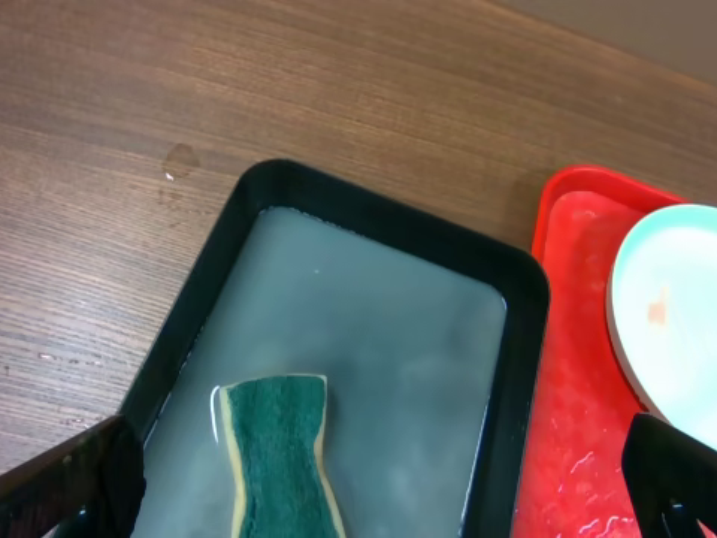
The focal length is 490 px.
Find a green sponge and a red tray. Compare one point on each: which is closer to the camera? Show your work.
Green sponge: at (274, 405), depth: about 23.4 cm
Red tray: at (572, 495), depth: about 27.6 cm
Comparison: 23.4 < 27.6
Closer to the camera: green sponge
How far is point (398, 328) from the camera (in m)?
0.29
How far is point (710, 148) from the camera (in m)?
0.41
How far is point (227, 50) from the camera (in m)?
0.35
